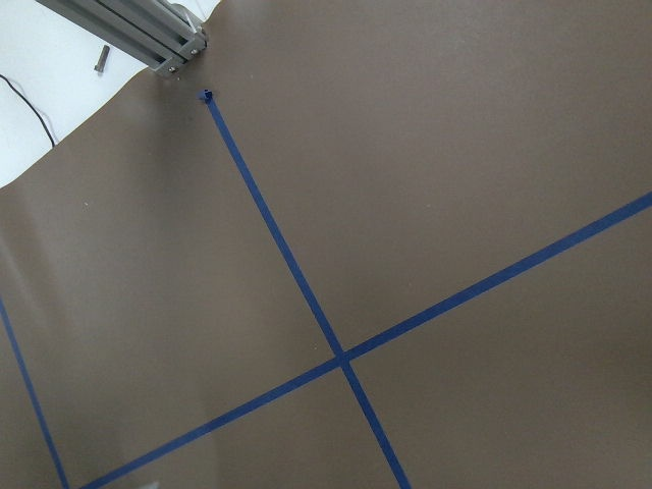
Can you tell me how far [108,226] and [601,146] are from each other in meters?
0.529

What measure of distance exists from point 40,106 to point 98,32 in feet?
1.320

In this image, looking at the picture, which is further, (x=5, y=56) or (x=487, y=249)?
(x=5, y=56)

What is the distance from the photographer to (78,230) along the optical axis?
58.5cm

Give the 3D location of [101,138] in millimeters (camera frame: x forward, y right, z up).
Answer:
(578, -277, 129)

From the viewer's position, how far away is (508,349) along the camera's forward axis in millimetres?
415

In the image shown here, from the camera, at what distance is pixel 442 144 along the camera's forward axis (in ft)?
1.447

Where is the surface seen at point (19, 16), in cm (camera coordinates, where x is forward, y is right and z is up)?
(77.5, -50.9, 37.5)

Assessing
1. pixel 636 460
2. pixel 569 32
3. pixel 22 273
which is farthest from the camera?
pixel 22 273

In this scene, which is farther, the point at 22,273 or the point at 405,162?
the point at 22,273

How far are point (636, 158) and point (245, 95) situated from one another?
1.240ft

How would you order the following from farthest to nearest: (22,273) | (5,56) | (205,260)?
(5,56) > (22,273) > (205,260)

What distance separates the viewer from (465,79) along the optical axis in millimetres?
436

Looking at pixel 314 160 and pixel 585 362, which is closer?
pixel 585 362

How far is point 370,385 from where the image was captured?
0.456m

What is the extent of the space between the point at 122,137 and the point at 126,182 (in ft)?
0.185

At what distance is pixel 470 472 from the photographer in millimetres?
422

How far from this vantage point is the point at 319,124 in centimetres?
48.3

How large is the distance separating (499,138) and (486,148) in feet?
0.046

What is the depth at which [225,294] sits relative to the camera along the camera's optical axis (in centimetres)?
51.2

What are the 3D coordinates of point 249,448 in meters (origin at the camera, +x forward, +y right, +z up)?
(0.496, -0.082, -0.217)

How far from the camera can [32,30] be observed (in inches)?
30.19

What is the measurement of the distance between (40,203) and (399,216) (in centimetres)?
46.9
